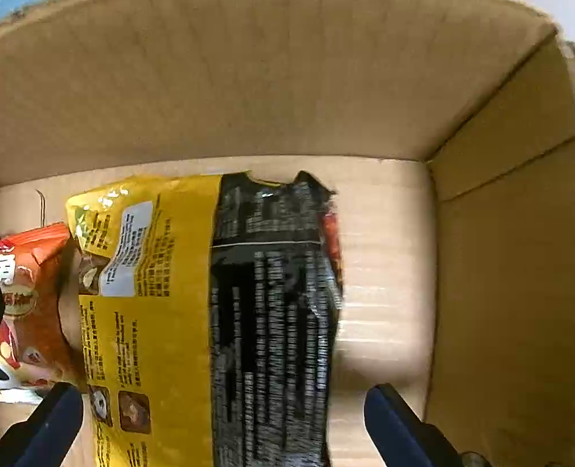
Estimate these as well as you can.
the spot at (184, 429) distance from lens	14 centimetres.
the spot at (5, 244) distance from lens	15 centimetres.
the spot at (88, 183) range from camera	18 centimetres.
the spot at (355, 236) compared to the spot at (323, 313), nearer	The spot at (323, 313).
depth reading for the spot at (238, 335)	14 centimetres.
